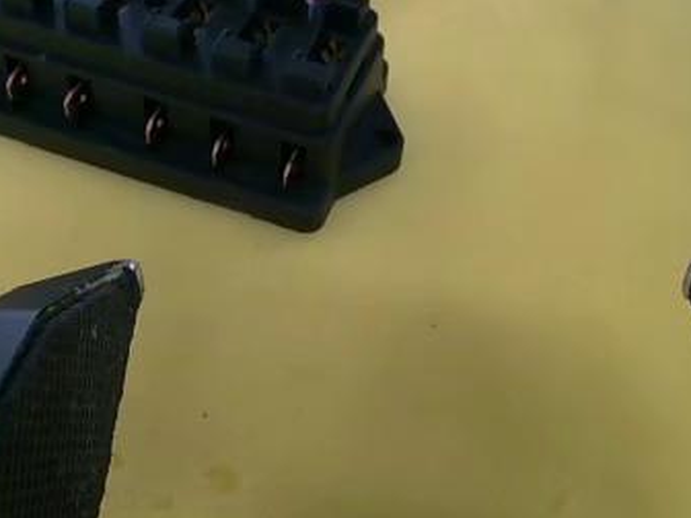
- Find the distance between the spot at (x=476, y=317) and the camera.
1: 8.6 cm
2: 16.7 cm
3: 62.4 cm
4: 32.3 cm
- 2
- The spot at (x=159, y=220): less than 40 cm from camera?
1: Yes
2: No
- 1
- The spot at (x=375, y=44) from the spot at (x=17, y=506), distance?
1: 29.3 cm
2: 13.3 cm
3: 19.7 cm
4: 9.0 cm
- 2
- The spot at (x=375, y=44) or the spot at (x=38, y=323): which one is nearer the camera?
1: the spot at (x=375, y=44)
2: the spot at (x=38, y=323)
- 2
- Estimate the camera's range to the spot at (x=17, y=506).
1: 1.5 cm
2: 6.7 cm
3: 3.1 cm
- 2
